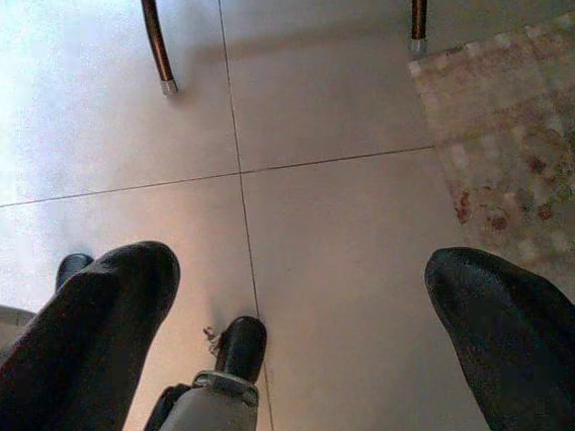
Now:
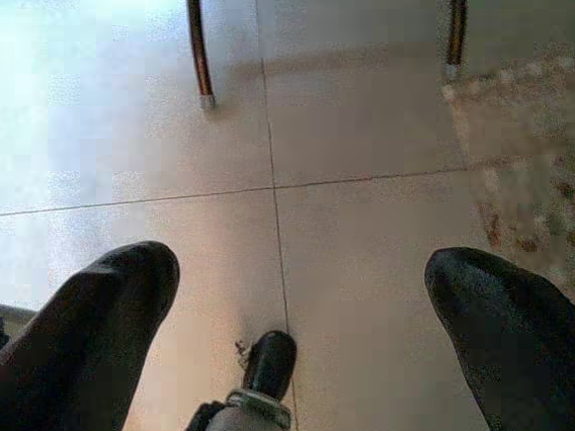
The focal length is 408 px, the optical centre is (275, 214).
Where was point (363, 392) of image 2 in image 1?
[336, 373]
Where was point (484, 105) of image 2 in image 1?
[451, 80]
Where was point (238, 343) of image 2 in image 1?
[206, 330]
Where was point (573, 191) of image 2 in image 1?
[542, 165]
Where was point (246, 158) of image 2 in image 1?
[211, 143]
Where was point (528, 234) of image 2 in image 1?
[498, 210]
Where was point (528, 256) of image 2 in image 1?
[498, 233]
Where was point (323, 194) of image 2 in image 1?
[290, 177]
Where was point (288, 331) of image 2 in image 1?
[257, 315]
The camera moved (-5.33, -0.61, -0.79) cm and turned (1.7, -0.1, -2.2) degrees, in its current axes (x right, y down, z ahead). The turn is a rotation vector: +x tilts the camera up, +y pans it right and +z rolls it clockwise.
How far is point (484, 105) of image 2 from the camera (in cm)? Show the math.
In image 1: (451, 80)
Lens distortion: small
Without the rotation = (451, 80) rotated by (-1.7, 0.1, 2.2) degrees = (455, 100)
Disparity in x = 455 − 484 = -29 px
Pixels from centre = 455 − 275 = 180 px
Depth = (focal length × move right − pixels from centre × move ahead) ÷ disparity = (408 × (-5.33) − 180 × (-0.79)) ÷ (-29) = (-2174.64 − (-142.2)) ÷ (-29) = -2032.44 ÷ (-29) = 70.1 cm
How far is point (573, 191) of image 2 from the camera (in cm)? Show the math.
In image 1: (542, 165)
Lens distortion: small
Without the rotation = (542, 165) rotated by (-1.7, 0.1, 2.2) degrees = (544, 187)
Disparity in x = 544 − 573 = -29 px
Pixels from centre = 544 − 275 = 269 px
Depth = (focal length × move right − pixels from centre × move ahead) ÷ disparity = (408 × (-5.33) − 269 × (-0.79)) ÷ (-29) = (-2174.64 − (-212.51)) ÷ (-29) = -1962.13 ÷ (-29) = 67.7 cm
